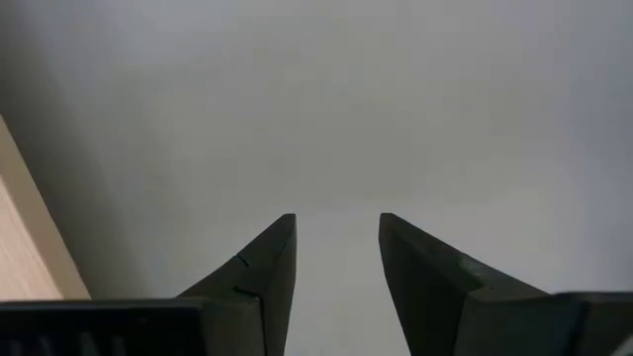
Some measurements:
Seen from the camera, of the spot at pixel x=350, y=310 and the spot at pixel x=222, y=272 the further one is the spot at pixel x=350, y=310.
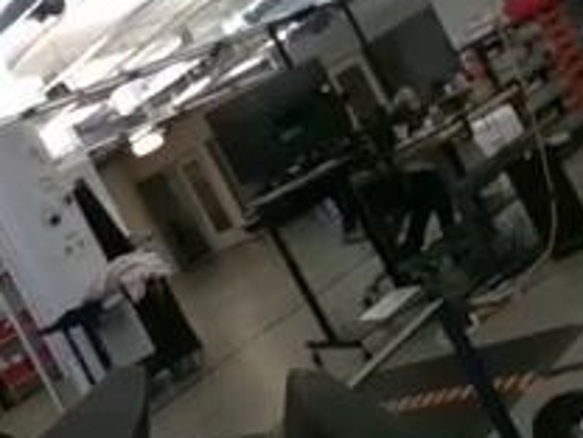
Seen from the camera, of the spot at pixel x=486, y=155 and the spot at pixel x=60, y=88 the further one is the spot at pixel x=60, y=88.
